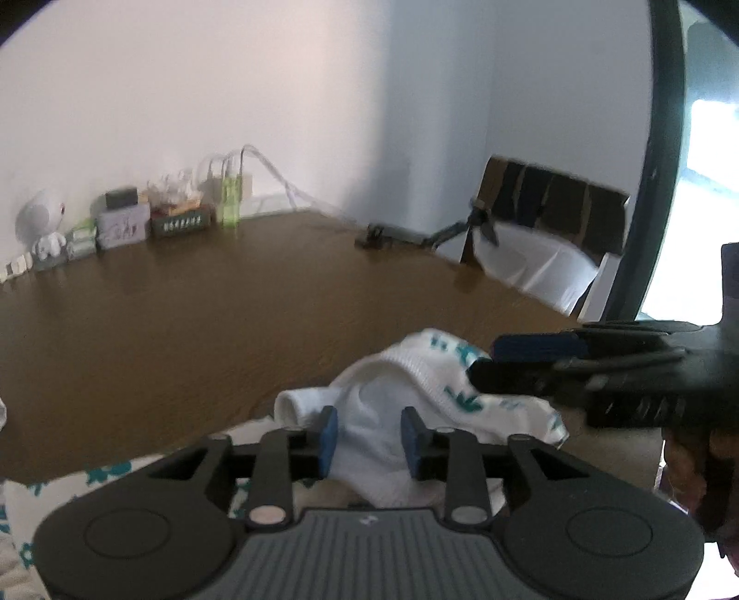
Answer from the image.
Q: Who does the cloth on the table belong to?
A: I can't tell from the photo who owns the cloth.
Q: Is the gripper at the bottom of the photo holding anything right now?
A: Its jaws look open with white patterned cloth just beyond them, and it doesn't appear to be gripping anything.
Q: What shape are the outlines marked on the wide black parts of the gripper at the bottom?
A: Oval, nearly round
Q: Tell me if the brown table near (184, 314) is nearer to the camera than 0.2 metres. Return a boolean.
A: false
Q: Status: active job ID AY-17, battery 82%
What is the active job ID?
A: The active job ID is AY-17.
